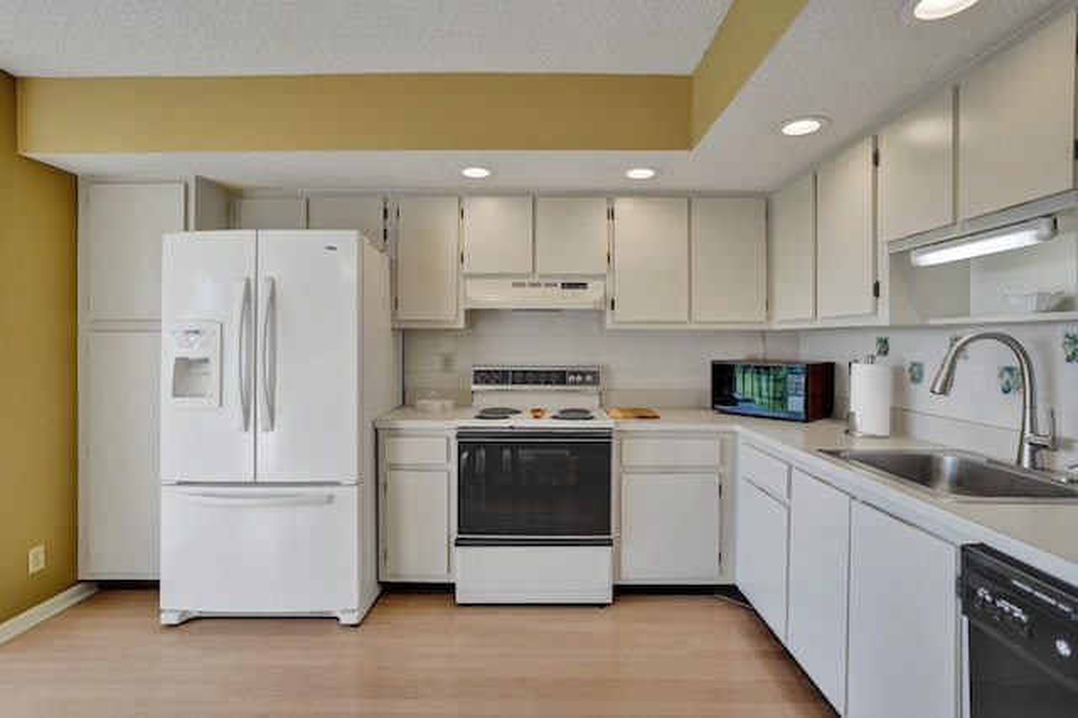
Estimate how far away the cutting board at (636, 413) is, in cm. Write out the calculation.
Opposite edges: (607, 413), (657, 413)
True span ≈ 27.5 cm
Span in the image = 657 - 607 = 50 px
Focal length ≈ 540 px
Depth = focal length · true span / span in the image = 540 · 27.5 / 50 = 297.0 cm
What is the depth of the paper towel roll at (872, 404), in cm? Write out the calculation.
Opposite edges: (872, 362), (868, 437)
True span ≈ 30.8 cm
Span in the image = √((872 - 868)² + (437 - 362)²) = 75 px
Depth = focal length · true span / span in the image = 540 · 30.8 / 75 = 221.8 cm
